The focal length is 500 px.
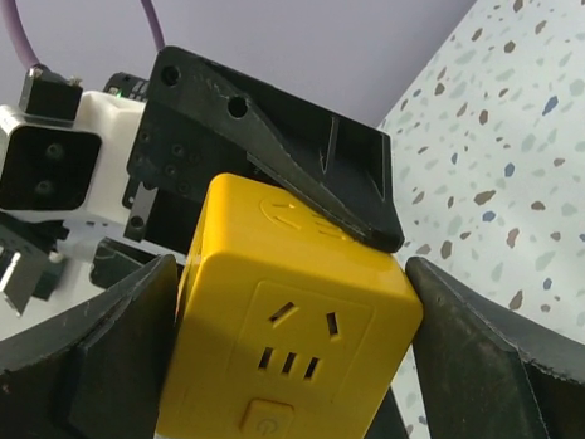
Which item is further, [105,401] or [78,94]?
[78,94]

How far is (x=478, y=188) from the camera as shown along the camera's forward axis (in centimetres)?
51.6

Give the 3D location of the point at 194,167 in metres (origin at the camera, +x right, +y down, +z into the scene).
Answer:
(-0.043, -0.023, 0.216)

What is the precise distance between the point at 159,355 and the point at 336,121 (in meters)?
0.114

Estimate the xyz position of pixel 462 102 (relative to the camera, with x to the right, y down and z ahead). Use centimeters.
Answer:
(20.8, -14.3, 59.8)

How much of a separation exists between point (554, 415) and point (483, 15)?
2.212ft

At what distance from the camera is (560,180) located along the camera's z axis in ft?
1.425

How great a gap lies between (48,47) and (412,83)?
0.531 m

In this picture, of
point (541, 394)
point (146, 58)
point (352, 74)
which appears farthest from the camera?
point (352, 74)

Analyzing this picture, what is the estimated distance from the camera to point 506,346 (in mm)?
81

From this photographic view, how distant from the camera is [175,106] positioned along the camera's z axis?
193 millimetres

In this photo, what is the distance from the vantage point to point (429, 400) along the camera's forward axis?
4.88 inches

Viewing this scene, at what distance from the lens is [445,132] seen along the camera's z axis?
602 millimetres

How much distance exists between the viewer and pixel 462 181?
1.778 ft

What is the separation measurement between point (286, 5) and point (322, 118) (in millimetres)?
549

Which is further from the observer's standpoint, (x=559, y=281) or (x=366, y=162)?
(x=559, y=281)

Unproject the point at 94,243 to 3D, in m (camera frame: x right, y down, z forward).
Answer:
(-0.200, 0.024, 0.501)

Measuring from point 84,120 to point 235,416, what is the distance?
0.155 m

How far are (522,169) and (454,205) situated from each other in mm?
84

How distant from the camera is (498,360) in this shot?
81mm

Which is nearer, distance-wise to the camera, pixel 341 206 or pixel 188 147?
pixel 341 206

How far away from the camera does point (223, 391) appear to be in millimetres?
122

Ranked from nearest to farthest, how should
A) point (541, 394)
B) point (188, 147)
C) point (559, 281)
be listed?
1. point (541, 394)
2. point (188, 147)
3. point (559, 281)
